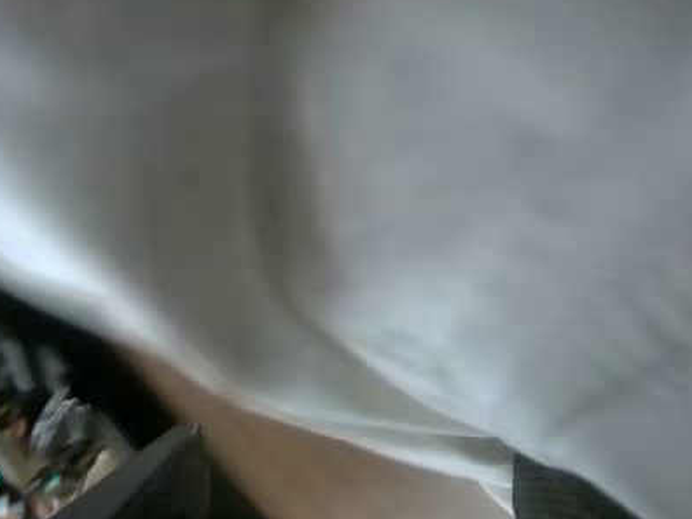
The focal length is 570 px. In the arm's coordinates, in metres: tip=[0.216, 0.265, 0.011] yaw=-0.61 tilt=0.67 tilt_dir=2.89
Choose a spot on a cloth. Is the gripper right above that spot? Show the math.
Cloth: pixel (481, 186)
Going straight down, the gripper lands at: (422, 381)
Gap right in the image: about 0.005 m
Gap up in the image: about 0.042 m
Image right, in the arm's axes = (cos(yaw), sin(yaw)) = (cos(-0.61), sin(-0.61)) = (0.820, -0.573)
Image up, in the arm's axes = (-sin(yaw), cos(yaw)) = (0.573, 0.820)
Move = gap right * image right + gap up * image up = 0.005 * (0.820, -0.573) + 0.042 * (0.573, 0.820) = (0.028, 0.032) m
Goal = tip + move = (0.216, 0.265) + (0.028, 0.032) = (0.244, 0.297) m
Distance to move = sqrt(0.028^2 + 0.032^2) = 0.043 m
Lined up (within 0.02 m)? 0.043 >= 0.02, so no
